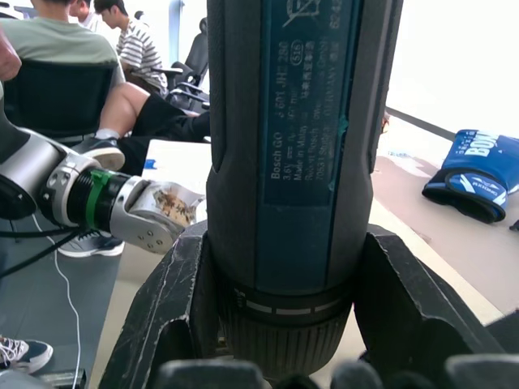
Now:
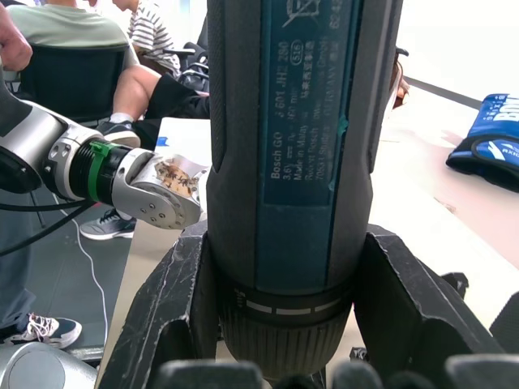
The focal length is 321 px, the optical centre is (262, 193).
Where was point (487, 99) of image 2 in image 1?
[459, 134]
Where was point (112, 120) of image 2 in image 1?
[97, 136]
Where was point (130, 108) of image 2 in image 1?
[117, 125]
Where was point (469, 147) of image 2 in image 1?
[442, 179]
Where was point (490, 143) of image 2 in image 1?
[461, 176]
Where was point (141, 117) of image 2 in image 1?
[127, 134]
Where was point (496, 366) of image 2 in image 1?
on the gripper
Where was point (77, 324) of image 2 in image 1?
[48, 347]
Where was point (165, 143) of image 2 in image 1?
[152, 165]
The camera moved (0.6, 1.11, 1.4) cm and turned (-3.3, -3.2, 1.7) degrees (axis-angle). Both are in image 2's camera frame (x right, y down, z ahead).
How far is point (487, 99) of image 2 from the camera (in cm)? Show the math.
In image 1: (459, 134)
Lens distortion: small
Without the rotation = (459, 134) rotated by (3.3, 3.2, -1.7) degrees = (485, 106)
Disparity in y = 106 − 99 = 7 px, too small to triangulate
Depth by eye ≈ 64.4 cm
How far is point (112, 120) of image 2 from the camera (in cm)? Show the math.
In image 1: (97, 136)
Lens distortion: small
Without the rotation = (97, 136) rotated by (3.3, 3.2, -1.7) degrees = (115, 123)
Disparity in x = 115 − 112 = 3 px, too small to triangulate
Depth by eye ≈ 111.0 cm
